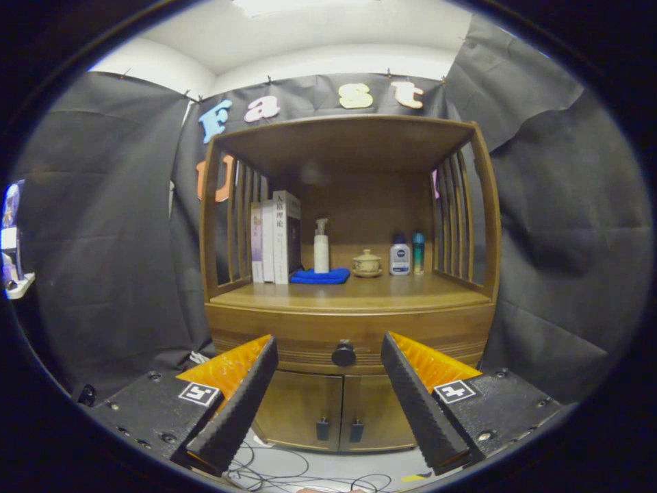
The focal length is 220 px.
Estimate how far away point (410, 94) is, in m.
0.913
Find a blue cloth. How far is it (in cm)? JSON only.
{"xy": [304, 276], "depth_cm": 55.3}
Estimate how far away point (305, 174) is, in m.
0.659
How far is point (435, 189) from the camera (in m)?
0.594
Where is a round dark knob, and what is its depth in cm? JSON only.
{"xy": [343, 353], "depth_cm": 29.2}
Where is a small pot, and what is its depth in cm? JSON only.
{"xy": [365, 262], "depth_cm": 60.2}
